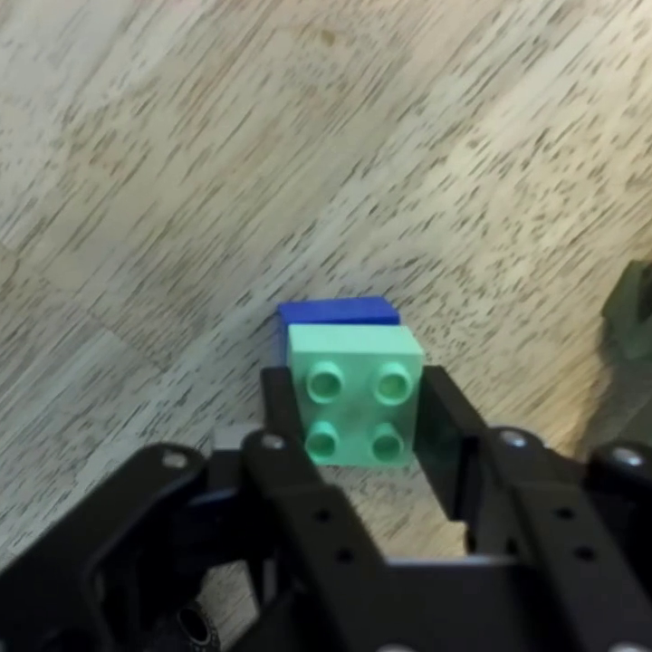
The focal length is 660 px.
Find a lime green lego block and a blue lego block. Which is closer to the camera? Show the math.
Lime green lego block: pixel (362, 412), depth ≈ 16.2 cm
Blue lego block: pixel (339, 311), depth ≈ 18.4 cm
Depths: 16.2 < 18.4
Answer: lime green lego block
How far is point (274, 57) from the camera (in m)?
0.171
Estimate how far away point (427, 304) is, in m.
0.195
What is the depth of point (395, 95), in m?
0.175
